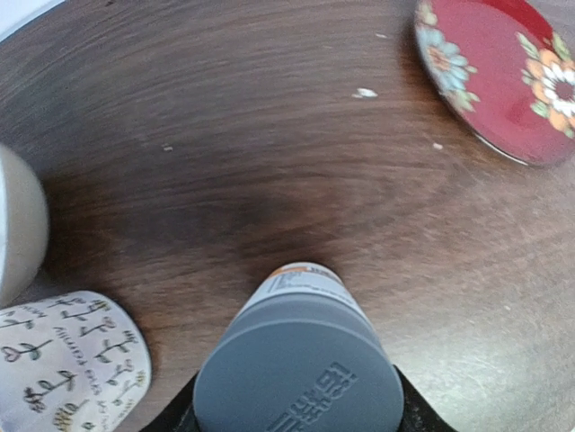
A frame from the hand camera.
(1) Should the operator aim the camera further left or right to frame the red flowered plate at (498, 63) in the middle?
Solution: Right
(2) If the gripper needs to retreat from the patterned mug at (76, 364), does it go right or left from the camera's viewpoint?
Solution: Right
